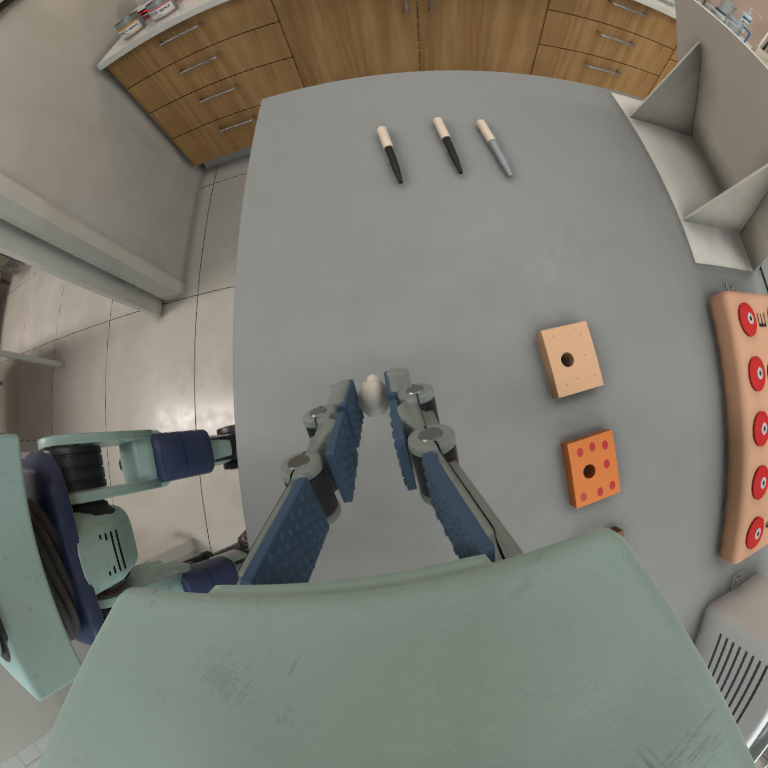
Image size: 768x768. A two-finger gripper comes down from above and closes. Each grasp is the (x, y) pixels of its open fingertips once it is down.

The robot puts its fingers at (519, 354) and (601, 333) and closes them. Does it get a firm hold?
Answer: Yes

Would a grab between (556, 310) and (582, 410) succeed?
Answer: Yes

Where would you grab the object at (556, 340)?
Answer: [[532, 369], [599, 351]]

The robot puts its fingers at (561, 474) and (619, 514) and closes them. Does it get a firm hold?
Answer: No

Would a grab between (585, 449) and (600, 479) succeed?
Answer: No

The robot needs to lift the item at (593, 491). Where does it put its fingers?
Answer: [[554, 479], [620, 456]]

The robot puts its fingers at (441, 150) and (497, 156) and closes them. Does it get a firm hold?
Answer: No

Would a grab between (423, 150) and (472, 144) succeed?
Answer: Yes

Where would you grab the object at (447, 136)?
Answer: [[433, 148], [462, 145]]

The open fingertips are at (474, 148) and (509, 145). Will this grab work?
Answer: Yes

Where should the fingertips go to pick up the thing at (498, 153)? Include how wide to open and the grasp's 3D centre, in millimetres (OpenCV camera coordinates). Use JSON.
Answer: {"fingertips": [[480, 150], [507, 148]], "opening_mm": 30, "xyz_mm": [112, -238, 275]}

